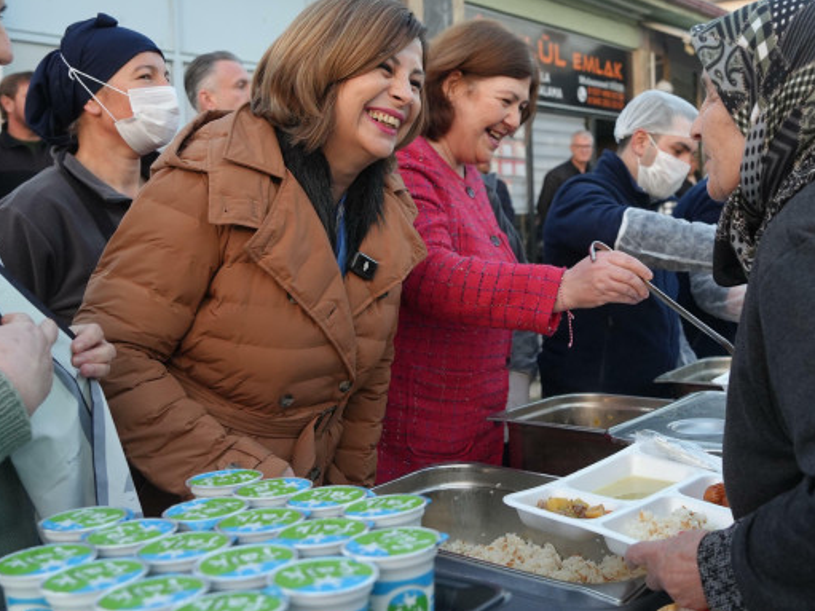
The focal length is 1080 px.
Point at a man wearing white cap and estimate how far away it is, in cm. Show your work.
Position in the image: (600, 217)
Opposite edges: (597, 390), (651, 90)
Apparent size = sqrt((651 - 597)**2 + (390 - 90)**2) = 305 px
Physical size ~ 60.2 cm
Distance from the camera = focal length * physical size / apparent size = 1080 * 60.2 / 305 = 213.2 cm
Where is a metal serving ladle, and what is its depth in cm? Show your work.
Position in the image: (673, 305)
Opposite edges: (592, 243), (736, 351)
Apparent size = sqrt((736 - 592)**2 + (351 - 243)**2) = 180 px
Physical size ~ 26.8 cm
Distance from the camera = focal length * physical size / apparent size = 1080 * 26.8 / 180 = 160.8 cm
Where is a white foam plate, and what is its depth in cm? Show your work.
Position in the image: (602, 480)
Opposite edges: (515, 511), (720, 476)
Apparent size = sqrt((720 - 515)**2 + (511 - 476)**2) = 208 px
Physical size ~ 26.8 cm
Distance from the camera = focal length * physical size / apparent size = 1080 * 26.8 / 208 = 139.2 cm
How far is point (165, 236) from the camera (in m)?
1.224
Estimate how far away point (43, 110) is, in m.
1.873
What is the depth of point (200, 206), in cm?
124.3
